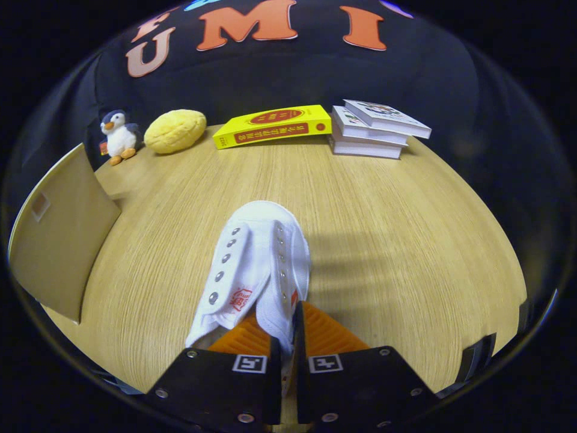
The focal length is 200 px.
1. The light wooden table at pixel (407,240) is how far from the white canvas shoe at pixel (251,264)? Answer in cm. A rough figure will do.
~21 cm
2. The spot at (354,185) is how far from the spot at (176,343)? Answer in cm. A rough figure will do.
~35 cm
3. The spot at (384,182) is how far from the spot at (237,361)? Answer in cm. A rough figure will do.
~35 cm
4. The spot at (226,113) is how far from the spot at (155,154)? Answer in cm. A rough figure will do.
~31 cm
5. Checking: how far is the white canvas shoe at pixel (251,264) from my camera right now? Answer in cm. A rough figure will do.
~13 cm
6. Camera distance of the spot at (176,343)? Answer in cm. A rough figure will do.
~13 cm
